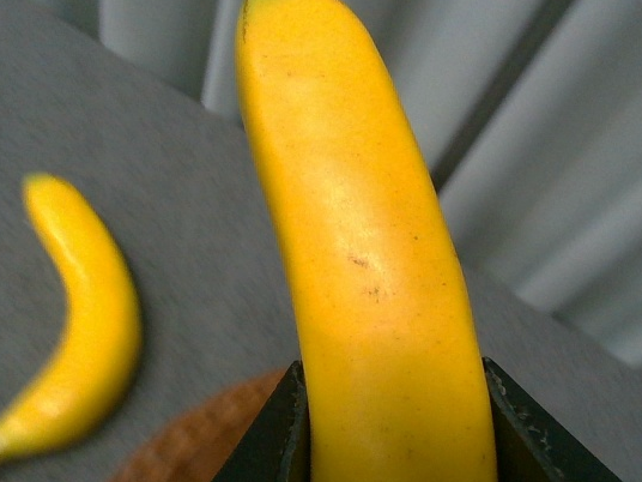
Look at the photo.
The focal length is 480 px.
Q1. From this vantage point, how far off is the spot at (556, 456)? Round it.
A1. Roughly 7 cm

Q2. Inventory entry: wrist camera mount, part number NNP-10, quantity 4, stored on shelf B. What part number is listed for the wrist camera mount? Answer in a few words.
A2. NNP-10

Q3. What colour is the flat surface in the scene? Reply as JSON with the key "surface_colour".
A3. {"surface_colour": "dark grey"}

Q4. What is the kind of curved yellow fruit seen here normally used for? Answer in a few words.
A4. Eating, as a snack

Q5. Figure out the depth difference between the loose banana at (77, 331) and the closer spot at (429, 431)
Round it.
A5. Roughly 19 cm

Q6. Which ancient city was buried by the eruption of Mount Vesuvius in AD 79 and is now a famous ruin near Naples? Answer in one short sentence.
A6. The city was Pompeii.

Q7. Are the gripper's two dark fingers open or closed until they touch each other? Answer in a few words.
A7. Open, fingers apart

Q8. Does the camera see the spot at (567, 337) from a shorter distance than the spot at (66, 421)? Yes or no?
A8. No

